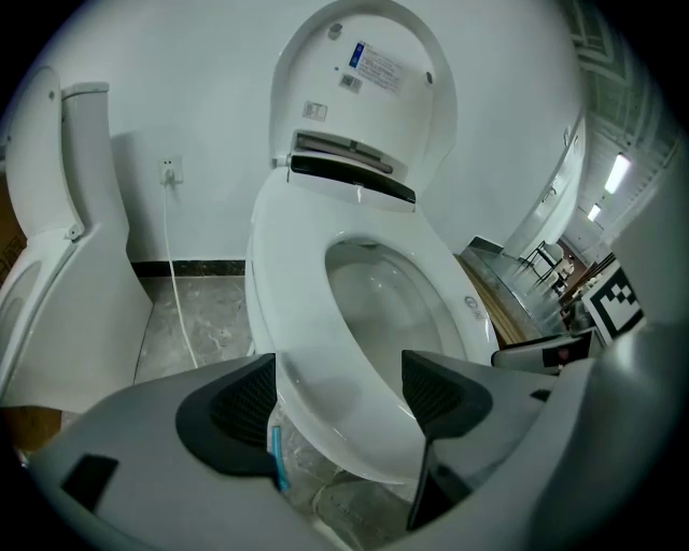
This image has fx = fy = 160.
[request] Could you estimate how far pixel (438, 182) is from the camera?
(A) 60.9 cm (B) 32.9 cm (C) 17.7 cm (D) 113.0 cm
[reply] A
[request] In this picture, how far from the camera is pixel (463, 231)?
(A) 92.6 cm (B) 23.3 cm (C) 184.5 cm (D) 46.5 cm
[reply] A
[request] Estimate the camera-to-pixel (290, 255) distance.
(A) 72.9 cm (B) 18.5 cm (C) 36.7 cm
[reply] B
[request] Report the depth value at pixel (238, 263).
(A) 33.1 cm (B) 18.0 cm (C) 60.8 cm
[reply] C
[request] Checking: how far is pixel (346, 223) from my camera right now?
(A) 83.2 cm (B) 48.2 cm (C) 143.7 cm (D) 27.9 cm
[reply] D
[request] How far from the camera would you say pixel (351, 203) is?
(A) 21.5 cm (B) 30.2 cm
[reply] B
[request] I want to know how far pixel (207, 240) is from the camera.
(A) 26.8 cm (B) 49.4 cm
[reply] B
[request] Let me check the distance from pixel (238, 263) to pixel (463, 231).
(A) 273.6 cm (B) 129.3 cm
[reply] B
